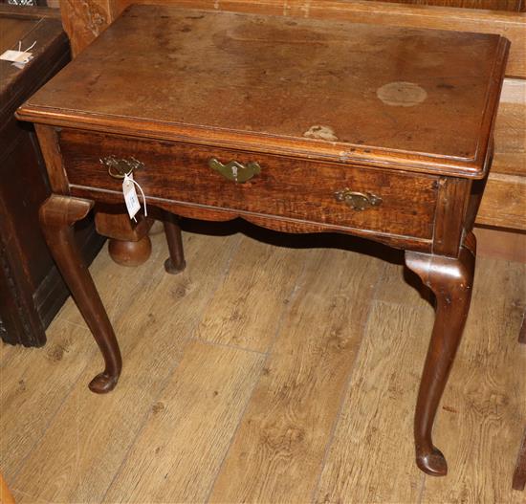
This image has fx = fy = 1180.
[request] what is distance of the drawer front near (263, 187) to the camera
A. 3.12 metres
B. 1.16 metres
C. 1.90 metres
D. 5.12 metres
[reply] C.
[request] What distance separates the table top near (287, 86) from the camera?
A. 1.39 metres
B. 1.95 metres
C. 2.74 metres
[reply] B.
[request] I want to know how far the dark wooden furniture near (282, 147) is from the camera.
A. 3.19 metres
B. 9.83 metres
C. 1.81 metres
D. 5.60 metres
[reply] C.
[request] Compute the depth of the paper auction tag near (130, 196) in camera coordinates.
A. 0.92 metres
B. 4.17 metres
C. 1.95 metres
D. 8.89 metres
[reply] C.
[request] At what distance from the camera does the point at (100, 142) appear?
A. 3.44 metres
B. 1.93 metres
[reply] B.
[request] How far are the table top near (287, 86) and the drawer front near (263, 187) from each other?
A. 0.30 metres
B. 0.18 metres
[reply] B.
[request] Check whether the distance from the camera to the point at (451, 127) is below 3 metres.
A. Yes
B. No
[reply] A.
